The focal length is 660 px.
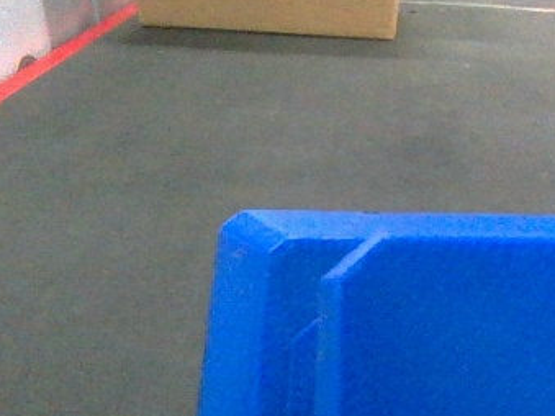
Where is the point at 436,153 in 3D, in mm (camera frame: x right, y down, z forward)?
(176, -61, 723)

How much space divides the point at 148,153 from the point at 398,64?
0.47 meters

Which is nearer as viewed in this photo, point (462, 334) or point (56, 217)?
point (462, 334)

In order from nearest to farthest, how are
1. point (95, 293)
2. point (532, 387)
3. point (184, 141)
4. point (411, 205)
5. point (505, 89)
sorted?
point (532, 387) → point (95, 293) → point (411, 205) → point (184, 141) → point (505, 89)

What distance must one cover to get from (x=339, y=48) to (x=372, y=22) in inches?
3.47

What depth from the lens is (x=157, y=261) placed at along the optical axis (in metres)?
0.54

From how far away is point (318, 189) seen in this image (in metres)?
0.65

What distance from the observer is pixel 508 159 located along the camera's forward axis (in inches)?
27.85

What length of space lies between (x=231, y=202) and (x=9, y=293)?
0.21 meters

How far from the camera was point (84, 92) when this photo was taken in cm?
92.5

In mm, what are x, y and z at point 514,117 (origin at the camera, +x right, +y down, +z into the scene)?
(303, -117, 827)

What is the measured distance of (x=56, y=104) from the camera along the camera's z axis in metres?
0.89

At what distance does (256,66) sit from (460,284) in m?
0.99

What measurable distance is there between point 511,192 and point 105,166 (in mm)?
415

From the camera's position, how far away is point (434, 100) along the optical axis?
0.89m

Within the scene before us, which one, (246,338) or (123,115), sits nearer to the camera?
(246,338)

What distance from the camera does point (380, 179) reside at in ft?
2.19

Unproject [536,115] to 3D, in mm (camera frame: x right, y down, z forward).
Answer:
(334, -121, 833)

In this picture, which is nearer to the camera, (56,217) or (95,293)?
(95,293)

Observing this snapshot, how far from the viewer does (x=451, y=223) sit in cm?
6.7

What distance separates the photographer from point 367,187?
65.2 centimetres

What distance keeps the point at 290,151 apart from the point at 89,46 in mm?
540

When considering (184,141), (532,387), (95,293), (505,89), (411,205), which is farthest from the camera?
(505,89)
